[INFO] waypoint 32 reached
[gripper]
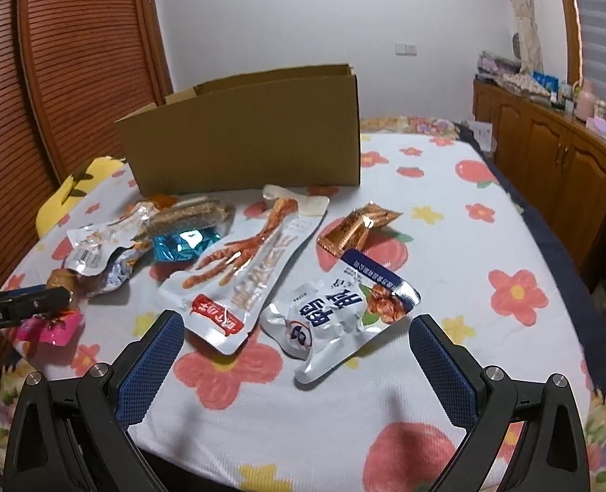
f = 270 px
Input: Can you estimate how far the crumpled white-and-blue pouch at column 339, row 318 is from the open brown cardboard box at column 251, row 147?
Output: 20.9 cm.
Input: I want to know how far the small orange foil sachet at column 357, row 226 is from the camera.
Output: 21.6 cm.
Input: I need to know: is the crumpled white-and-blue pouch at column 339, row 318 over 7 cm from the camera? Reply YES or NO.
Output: YES.
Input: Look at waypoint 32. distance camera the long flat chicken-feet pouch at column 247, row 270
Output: 18.9 cm.
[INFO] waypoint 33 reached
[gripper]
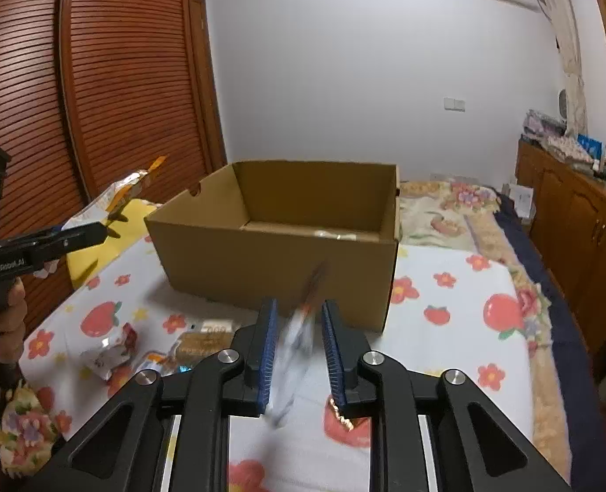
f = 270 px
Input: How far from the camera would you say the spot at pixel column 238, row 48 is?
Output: 177.8 cm.
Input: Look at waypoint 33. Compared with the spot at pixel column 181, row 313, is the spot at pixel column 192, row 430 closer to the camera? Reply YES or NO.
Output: YES.
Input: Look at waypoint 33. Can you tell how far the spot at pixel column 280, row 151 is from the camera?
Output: 222.9 cm.
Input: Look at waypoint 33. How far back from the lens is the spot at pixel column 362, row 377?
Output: 7.7 cm.
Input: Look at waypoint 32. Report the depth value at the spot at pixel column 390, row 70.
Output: 168.6 cm.
